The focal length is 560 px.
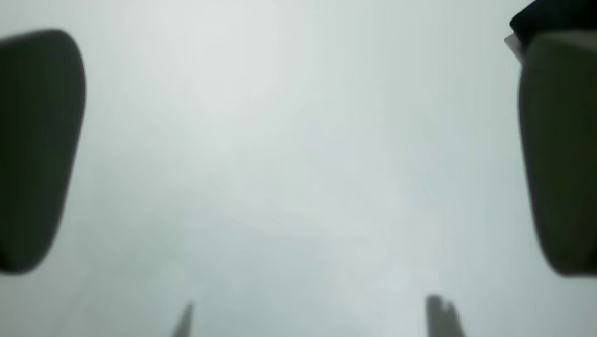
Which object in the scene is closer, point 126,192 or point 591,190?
point 591,190

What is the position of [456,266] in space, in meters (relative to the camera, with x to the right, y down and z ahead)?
(0.068, 0.042, 0.241)

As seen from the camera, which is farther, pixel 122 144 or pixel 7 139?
pixel 122 144

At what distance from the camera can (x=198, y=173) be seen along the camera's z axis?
0.908 ft

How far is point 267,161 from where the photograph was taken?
27.3 cm

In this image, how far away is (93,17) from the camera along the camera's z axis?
12.80 inches

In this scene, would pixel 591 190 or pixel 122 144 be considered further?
pixel 122 144

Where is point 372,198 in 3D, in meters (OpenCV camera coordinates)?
(0.034, 0.013, 0.258)

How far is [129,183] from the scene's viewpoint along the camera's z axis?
28.1cm

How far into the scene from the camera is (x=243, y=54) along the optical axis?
298 millimetres

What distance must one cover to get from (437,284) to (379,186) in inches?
1.97

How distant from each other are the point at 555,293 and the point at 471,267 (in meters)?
0.035

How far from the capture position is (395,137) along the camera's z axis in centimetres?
26.7

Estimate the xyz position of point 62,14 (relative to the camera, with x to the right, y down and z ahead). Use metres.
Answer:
(-0.140, -0.092, 0.330)

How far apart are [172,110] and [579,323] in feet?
0.694

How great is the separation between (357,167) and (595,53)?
19.7 centimetres

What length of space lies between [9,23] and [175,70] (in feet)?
0.381

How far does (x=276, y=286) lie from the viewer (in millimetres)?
251

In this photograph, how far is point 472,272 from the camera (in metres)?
0.239

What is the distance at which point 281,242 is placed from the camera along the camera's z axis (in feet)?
0.844

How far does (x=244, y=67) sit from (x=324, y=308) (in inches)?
5.14
